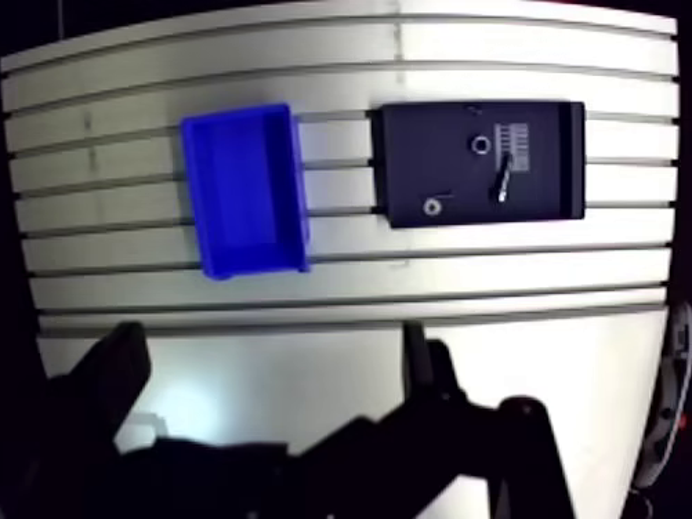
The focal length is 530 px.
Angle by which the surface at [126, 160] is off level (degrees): 0
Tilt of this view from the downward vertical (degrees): 15
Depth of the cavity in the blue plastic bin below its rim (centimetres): 7
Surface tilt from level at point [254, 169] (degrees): 1
